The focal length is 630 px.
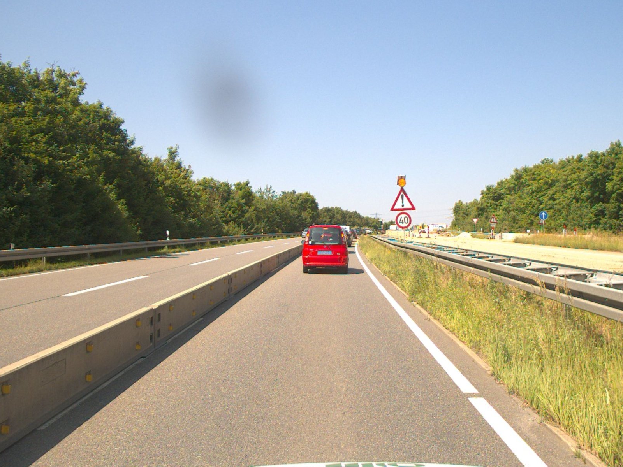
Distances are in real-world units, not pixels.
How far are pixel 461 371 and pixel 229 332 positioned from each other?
3.97 m

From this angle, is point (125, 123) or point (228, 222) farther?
point (228, 222)

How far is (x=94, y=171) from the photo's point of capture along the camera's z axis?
1287 inches

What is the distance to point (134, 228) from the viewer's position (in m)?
37.7

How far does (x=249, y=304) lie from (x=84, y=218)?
70.4 feet

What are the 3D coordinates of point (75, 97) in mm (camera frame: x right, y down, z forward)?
(-11838, -6532, 32201)

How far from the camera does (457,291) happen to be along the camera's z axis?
12238 mm

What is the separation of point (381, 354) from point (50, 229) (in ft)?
72.4

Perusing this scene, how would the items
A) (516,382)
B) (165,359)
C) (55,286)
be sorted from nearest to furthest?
(516,382) → (165,359) → (55,286)

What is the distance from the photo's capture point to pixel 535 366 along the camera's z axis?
5.97 meters

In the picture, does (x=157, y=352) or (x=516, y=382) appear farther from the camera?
(x=157, y=352)

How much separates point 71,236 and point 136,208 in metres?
13.4

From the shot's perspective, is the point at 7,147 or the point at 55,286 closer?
the point at 55,286

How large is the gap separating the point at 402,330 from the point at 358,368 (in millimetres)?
2758

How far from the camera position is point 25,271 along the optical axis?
21.3 meters

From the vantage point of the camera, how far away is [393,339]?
893 cm

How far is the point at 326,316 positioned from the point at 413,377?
188 inches

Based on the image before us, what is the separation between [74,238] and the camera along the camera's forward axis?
2845cm

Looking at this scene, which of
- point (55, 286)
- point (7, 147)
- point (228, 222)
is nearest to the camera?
point (55, 286)

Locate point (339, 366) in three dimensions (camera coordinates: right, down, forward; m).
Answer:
(0.32, 1.44, 7.19)

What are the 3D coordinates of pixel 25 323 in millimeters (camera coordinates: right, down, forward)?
(-4625, 1384, 10417)

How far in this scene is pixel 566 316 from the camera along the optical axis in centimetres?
775

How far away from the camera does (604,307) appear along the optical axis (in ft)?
20.5
